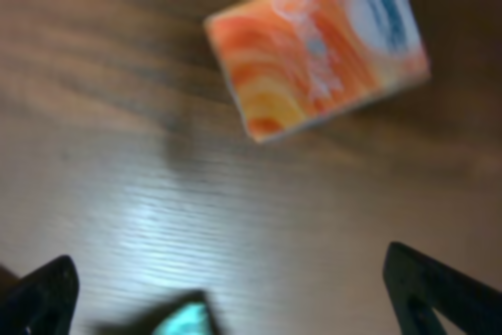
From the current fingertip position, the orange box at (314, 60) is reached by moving 0.034 metres to the right, 0.060 metres up and 0.046 metres forward.
